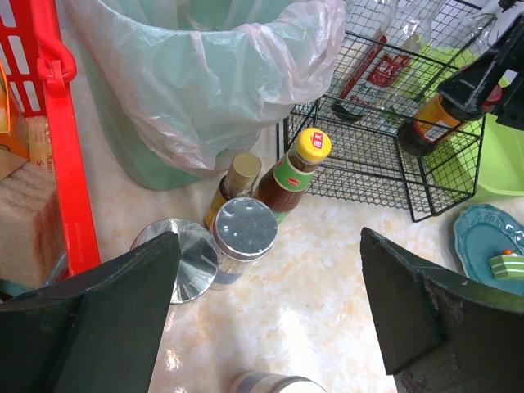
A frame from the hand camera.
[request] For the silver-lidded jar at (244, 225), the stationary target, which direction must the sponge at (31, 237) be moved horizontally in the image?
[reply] right
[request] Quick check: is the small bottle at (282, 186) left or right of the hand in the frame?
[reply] right
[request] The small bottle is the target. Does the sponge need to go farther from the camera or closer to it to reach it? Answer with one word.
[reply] farther
